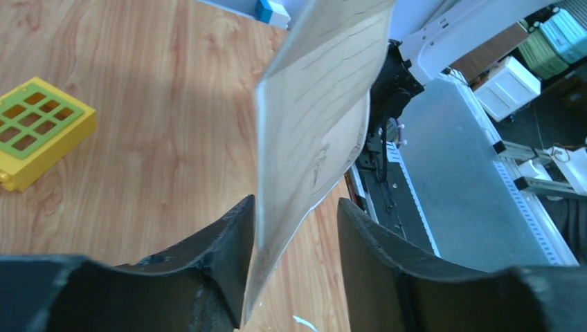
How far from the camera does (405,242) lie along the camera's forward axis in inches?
3.63

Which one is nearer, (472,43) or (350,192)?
(472,43)

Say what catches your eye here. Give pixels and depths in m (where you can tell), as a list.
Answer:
- green grid [41, 131]: 0.275 m
- paper [312, 124]

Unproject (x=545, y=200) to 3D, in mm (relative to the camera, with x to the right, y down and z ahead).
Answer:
(637, 81, 763)

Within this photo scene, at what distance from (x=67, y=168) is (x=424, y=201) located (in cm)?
52.1

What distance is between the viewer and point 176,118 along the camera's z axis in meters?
0.390

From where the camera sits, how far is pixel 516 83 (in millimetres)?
2569

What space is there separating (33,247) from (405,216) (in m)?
0.467

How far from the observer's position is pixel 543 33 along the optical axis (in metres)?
3.194

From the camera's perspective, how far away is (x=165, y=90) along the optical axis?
405 mm

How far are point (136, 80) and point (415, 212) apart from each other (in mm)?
470

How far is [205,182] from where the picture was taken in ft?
1.188

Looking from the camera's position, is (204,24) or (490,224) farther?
(490,224)

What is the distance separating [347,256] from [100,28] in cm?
47.7

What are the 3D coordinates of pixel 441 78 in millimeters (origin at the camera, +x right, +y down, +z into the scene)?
(421, -267, 878)

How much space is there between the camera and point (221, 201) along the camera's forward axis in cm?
35.8

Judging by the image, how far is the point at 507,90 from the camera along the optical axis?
2.633 metres

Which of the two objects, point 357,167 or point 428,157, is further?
point 428,157
